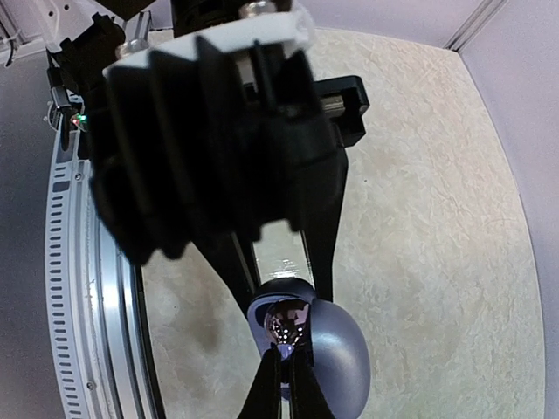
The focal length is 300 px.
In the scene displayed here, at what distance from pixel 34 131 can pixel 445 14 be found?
858mm

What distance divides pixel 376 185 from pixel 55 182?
1.530 ft

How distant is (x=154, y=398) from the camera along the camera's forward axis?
28.8 cm

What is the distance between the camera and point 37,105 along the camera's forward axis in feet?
1.166

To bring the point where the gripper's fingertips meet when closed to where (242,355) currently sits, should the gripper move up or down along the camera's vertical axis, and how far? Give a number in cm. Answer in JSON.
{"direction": "down", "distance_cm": 12.4}

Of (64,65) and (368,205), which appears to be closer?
(64,65)

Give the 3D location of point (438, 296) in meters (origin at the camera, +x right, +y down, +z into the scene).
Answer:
(0.239, 0.134, 0.395)

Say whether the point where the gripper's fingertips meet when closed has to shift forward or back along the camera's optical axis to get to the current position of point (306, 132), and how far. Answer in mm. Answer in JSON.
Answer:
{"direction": "back", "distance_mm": 58}

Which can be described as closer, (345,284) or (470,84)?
(345,284)

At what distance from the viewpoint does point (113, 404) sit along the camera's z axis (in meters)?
0.273

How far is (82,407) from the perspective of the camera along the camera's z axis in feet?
0.852

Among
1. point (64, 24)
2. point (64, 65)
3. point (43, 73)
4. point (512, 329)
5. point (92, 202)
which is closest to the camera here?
point (64, 24)

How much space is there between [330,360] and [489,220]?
0.522 meters

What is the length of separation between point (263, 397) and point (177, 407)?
12.64 inches

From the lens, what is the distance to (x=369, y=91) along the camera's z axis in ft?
1.570

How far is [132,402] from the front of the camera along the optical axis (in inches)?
11.02

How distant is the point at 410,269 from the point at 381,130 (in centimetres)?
22.4

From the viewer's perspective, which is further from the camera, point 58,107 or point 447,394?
point 447,394

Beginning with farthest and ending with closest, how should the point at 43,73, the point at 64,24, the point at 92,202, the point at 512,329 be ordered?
the point at 512,329, the point at 43,73, the point at 92,202, the point at 64,24

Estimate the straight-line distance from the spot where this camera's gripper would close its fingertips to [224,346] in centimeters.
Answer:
26.6

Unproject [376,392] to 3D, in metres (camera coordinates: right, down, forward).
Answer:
(0.130, 0.251, 0.338)

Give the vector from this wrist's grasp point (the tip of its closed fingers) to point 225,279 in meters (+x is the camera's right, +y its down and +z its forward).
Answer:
(-0.024, -0.023, 0.027)

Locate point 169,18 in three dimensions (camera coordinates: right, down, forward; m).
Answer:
(-0.207, -0.353, 0.452)

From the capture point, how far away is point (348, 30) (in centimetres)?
56.4

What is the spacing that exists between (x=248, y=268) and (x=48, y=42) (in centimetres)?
32.8

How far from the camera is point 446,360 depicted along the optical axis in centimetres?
36.8

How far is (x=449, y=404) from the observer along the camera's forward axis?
13.68 inches
